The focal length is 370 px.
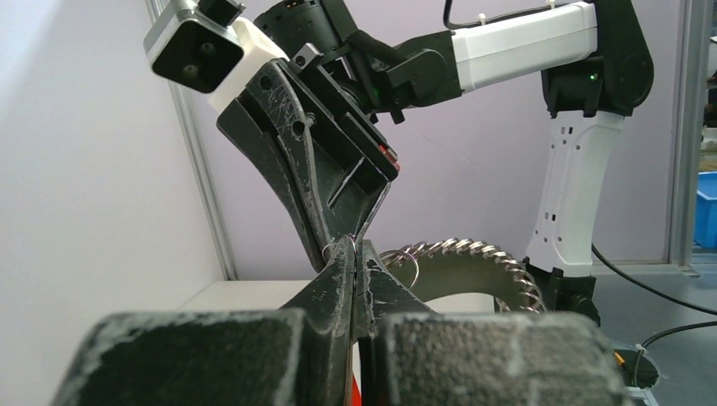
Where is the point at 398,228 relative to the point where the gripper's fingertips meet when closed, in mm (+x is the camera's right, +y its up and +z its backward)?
(88, -36, -699)

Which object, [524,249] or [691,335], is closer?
[691,335]

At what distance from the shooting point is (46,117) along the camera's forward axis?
24.17 inches

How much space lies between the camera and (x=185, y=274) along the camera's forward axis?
2.902 feet

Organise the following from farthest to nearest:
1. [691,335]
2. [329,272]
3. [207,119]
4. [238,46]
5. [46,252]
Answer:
[207,119], [46,252], [691,335], [238,46], [329,272]

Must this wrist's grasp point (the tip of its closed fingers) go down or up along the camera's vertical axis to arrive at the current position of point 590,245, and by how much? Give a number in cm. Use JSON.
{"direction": "down", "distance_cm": 3.0}

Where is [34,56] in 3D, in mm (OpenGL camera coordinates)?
(-543, 248, -600)

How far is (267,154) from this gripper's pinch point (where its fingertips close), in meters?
0.085

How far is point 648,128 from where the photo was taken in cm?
64.6

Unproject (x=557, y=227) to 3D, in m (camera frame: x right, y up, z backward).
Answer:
(0.231, -0.025, -0.428)

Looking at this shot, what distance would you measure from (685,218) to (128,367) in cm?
86.9

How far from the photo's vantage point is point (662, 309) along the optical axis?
573mm

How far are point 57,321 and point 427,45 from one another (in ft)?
2.404

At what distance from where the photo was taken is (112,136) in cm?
72.5

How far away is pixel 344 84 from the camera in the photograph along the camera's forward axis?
29.3 centimetres

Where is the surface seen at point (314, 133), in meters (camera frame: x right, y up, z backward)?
(-0.027, 0.043, -0.214)

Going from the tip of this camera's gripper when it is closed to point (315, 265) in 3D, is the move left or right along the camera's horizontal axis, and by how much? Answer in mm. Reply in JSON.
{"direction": "left", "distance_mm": 19}

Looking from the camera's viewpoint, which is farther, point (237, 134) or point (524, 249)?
point (524, 249)

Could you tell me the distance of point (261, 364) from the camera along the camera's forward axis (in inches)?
1.21

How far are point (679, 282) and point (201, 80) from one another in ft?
2.627

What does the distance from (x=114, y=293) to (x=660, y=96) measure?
107.5 cm

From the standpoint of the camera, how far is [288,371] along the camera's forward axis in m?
0.031

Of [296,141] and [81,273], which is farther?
[81,273]

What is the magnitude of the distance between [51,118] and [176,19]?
61.2cm

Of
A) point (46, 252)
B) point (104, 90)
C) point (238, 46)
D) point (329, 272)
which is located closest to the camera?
point (329, 272)

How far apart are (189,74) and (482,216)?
26.98 inches

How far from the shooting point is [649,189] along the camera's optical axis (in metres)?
0.672
